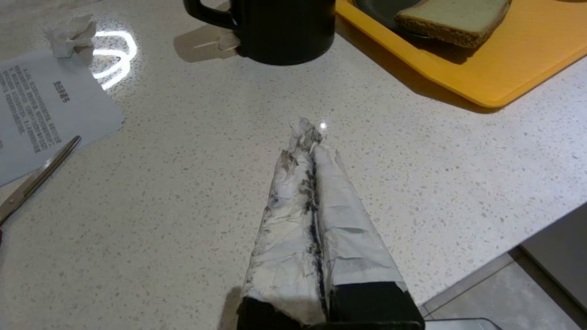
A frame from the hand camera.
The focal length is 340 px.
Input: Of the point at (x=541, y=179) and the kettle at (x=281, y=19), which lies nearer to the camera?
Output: The point at (x=541, y=179) is nearer the lens.
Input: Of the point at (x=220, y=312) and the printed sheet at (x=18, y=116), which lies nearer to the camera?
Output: The point at (x=220, y=312) is nearer the lens.
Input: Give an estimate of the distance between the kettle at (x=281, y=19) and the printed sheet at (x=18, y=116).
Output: 35.3 centimeters or so.
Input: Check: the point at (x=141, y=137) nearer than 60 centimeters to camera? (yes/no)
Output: yes
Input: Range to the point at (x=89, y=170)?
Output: About 36.3 centimeters from the camera.
